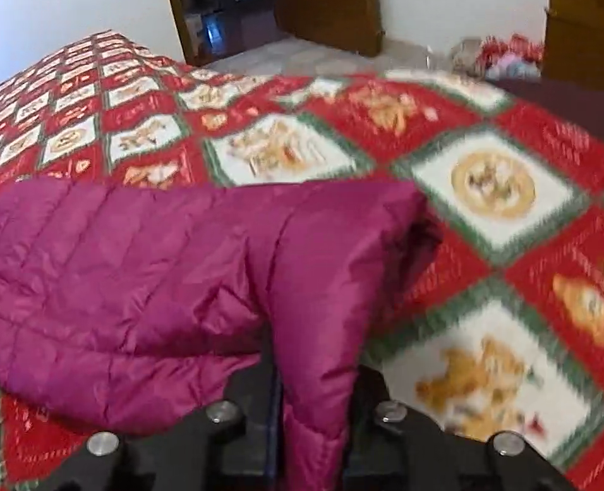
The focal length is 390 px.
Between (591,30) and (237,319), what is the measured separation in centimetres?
89.8

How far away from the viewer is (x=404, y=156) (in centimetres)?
24.8

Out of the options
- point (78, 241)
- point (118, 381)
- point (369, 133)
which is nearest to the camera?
point (118, 381)

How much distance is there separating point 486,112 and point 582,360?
0.651 feet

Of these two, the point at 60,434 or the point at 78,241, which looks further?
the point at 78,241

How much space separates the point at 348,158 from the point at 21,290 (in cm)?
23.3

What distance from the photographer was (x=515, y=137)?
239 mm

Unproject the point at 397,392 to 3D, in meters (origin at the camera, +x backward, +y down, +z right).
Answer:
(-0.149, 0.061, 0.039)

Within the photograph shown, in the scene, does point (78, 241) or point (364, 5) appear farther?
point (364, 5)

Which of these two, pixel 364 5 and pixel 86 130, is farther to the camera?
pixel 364 5

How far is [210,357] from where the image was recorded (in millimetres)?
138

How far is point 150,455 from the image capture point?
0.216 feet

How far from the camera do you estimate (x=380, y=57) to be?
6.548 ft

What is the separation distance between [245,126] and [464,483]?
1.099 ft

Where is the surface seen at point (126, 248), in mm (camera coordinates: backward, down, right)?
(-199, 2, -97)

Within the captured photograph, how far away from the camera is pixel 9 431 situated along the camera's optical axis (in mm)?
156

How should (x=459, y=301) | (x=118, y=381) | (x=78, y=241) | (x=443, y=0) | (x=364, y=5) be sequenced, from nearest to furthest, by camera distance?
(x=118, y=381) → (x=459, y=301) → (x=78, y=241) → (x=443, y=0) → (x=364, y=5)

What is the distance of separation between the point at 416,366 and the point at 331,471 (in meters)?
0.095

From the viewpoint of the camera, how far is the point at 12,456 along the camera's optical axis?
0.146 meters

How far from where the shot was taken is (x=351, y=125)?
0.918 feet

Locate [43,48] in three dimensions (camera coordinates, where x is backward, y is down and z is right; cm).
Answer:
(-159.5, -109.2, -144.4)

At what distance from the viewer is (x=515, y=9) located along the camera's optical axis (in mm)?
1147

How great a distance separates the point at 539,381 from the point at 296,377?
4.85 inches
